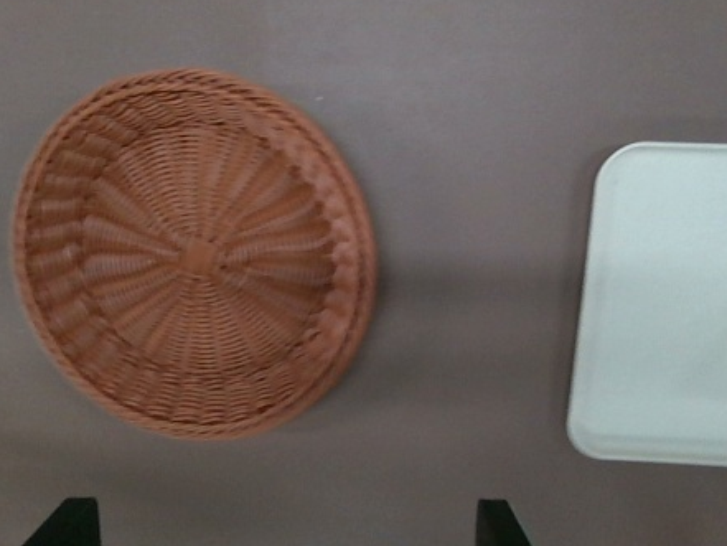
What's the range from the camera to the point at <500, 447>? (Unit: mm) Answer in a sentence. The distance from the camera to the point at <500, 447> comes out to 568 mm.
What's the depth of the point at <167, 238> in this frame? (Unit: mm) Answer in a sentence. The estimated depth of the point at <167, 238> from the camera is 541 mm.
What's the spatial distance between the point at <523, 22> and the point at <638, 446>? (Unit: mm) Answer in a sentence. Measured in 3D, the distance from the point at <523, 22> to the point at <638, 446> is 366 mm.
What distance separates the point at <226, 202> from the camera? (Unit: mm) Answer in a sentence. The point at <226, 202> appears at a camera distance of 530 mm.
